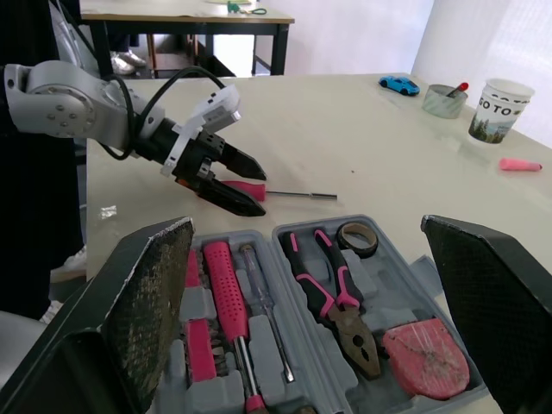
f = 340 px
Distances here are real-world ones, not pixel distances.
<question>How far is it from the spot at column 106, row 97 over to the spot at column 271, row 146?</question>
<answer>approx. 264 mm</answer>
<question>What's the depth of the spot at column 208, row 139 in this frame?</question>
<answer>approx. 352 mm</answer>
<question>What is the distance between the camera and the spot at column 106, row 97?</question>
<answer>approx. 316 mm</answer>
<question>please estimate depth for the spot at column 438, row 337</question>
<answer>approx. 265 mm</answer>
